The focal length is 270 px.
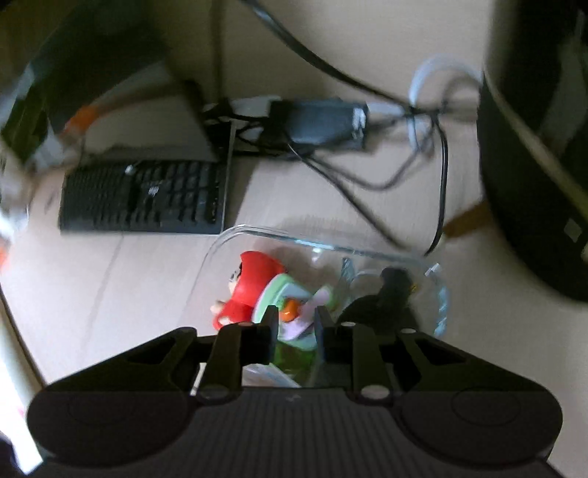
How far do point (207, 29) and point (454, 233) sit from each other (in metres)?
0.350

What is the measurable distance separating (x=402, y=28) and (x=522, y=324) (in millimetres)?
304

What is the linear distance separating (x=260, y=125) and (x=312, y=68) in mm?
97

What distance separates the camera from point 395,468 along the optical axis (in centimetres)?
3.2

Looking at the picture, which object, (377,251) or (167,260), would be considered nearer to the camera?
(377,251)

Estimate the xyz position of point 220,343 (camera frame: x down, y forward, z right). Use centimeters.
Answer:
(3.0, 7.9, -2.3)

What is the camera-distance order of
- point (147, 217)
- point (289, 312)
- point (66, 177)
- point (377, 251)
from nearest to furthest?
point (289, 312) → point (377, 251) → point (147, 217) → point (66, 177)

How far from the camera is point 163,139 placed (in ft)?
0.716

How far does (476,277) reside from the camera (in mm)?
203

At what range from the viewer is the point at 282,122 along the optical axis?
27.8cm

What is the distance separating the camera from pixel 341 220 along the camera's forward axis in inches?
10.37

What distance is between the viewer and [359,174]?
10.96 inches

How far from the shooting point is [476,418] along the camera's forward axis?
4.0cm

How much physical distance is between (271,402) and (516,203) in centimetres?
16.9

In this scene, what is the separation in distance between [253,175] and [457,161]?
9.40 inches

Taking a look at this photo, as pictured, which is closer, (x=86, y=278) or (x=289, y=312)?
(x=289, y=312)

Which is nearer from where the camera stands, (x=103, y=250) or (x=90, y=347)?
(x=90, y=347)

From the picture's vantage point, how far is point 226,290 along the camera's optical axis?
10.56 inches

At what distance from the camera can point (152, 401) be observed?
0.157 ft

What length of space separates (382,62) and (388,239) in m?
0.199

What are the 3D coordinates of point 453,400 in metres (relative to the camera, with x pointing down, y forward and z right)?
(0.036, 0.047, 0.037)

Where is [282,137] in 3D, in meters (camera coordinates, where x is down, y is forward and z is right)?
(-0.117, 0.282, -0.013)

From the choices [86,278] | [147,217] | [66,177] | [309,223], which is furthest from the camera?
[66,177]
